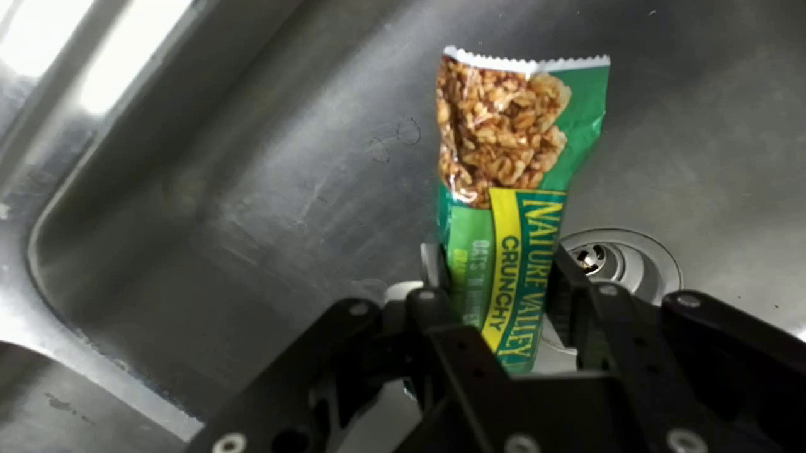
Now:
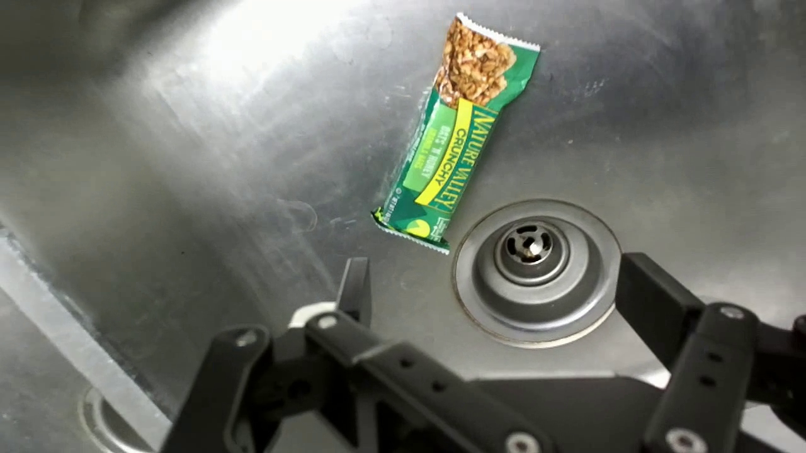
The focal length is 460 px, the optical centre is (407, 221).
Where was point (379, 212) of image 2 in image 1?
hidden
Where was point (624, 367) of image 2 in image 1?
hidden
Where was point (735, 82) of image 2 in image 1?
[751, 93]
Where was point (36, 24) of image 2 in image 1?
[136, 213]
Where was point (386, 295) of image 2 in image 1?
hidden
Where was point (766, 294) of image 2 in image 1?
out of view
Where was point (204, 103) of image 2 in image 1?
[272, 221]
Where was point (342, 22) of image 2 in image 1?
[373, 130]
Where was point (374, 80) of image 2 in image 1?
[412, 169]
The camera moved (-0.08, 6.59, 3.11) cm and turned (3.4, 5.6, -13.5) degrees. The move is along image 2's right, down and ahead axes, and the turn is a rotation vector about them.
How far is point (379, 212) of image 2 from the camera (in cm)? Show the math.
Same point in image 1: hidden, so can't triangulate
Depth by eye ≈ 29.8 cm
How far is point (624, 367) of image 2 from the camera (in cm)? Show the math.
Same point in image 1: hidden, so can't triangulate
Depth by eye ≈ 34.2 cm
